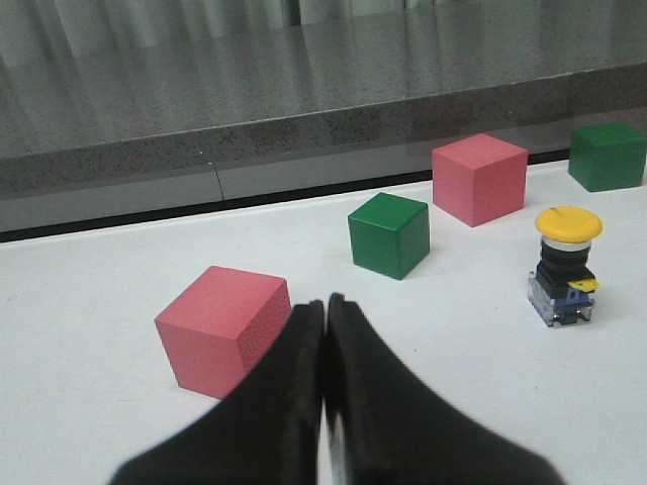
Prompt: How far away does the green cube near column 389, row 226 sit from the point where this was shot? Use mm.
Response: 381

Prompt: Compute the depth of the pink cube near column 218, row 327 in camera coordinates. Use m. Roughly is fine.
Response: 0.29

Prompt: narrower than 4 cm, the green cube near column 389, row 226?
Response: No

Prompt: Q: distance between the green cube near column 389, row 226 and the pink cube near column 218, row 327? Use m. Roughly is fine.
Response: 0.15

